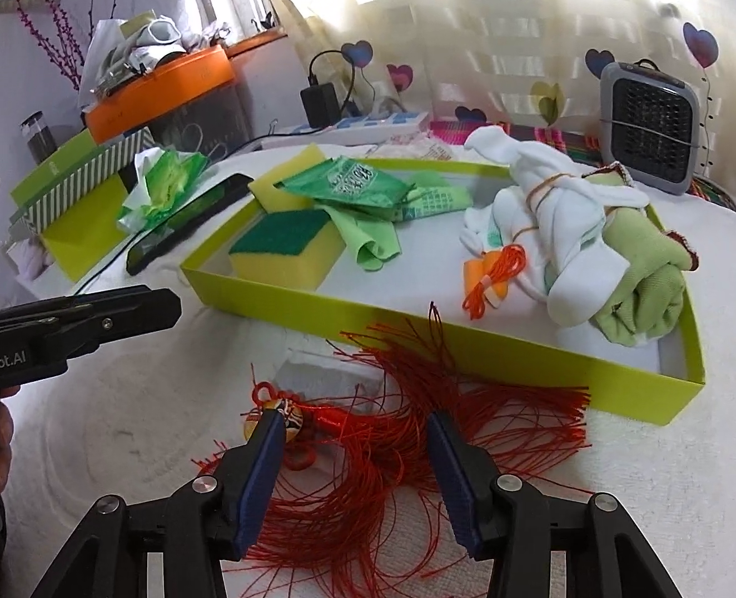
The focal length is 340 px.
[request] Estimate the real-world distance between the red tassel at pixel [356, 492] and the green tray at pixel [467, 342].
Options: 12.0 cm | 20.9 cm | 6.9 cm
[reply] 6.9 cm
[request] Estimate the real-world distance between pixel [116, 272] and pixel [459, 555].
Options: 84.6 cm | 180.4 cm | 18.6 cm | 39.7 cm
[reply] 39.7 cm
[request] Estimate the real-world distance between pixel [473, 188] and pixel [576, 345].
Options: 44.1 cm | 7.7 cm | 24.6 cm | 13.7 cm
[reply] 13.7 cm
